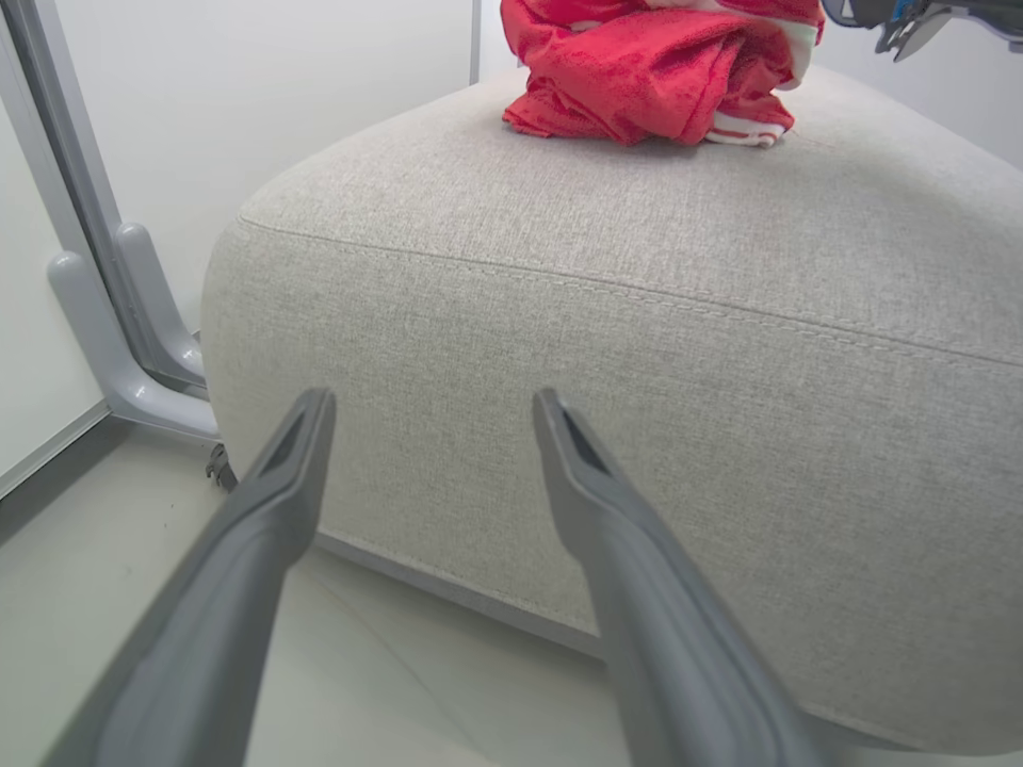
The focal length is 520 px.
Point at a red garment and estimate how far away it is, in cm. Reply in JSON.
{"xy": [669, 70], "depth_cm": 26.9}
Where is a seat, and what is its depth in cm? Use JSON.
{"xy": [821, 312], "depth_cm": 20.7}
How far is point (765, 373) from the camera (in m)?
0.209
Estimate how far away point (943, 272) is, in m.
0.209
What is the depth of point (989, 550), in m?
0.193
